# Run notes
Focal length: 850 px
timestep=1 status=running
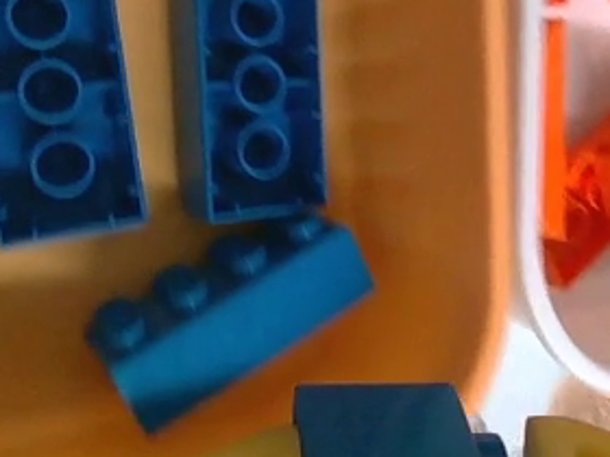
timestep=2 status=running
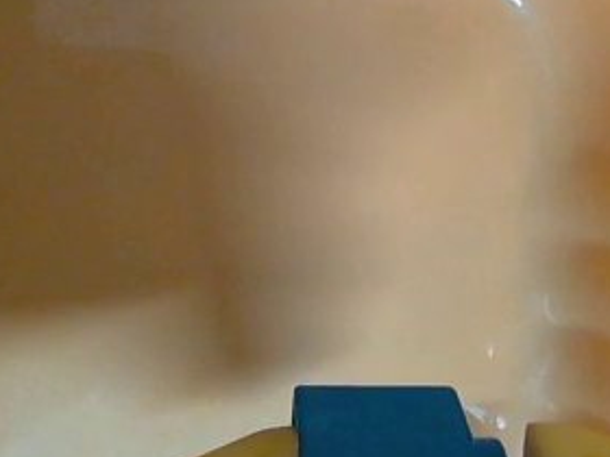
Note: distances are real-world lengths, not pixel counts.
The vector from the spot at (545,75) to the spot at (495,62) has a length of 0.4 inches.
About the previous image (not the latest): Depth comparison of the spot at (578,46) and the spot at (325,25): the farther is the spot at (578,46).
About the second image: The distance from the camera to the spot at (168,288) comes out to 4.5 inches.
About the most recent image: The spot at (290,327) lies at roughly 4.9 inches from the camera.
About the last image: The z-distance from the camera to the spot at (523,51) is 4.9 inches.
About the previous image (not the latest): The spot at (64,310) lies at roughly 8.5 inches from the camera.
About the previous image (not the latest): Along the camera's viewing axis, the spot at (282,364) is 9.0 inches out.
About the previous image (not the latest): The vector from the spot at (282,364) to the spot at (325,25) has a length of 3.6 inches.
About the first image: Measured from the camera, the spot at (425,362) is 8.0 inches away.
